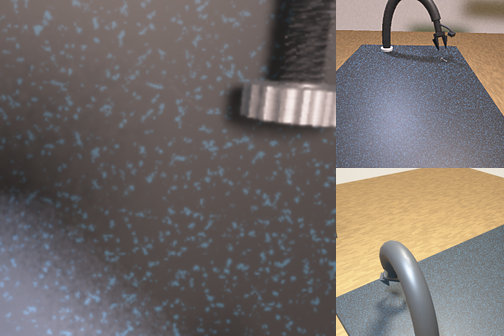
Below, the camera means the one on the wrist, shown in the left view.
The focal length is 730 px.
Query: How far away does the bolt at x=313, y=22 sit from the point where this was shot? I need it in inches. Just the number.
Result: 6.0
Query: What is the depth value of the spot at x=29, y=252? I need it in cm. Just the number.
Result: 17.0
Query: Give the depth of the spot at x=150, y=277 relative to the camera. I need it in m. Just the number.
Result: 0.175
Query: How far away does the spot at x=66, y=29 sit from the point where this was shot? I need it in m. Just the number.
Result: 0.161
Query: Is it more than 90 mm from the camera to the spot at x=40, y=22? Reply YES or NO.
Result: YES
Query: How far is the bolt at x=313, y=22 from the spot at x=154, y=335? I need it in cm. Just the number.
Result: 8.0
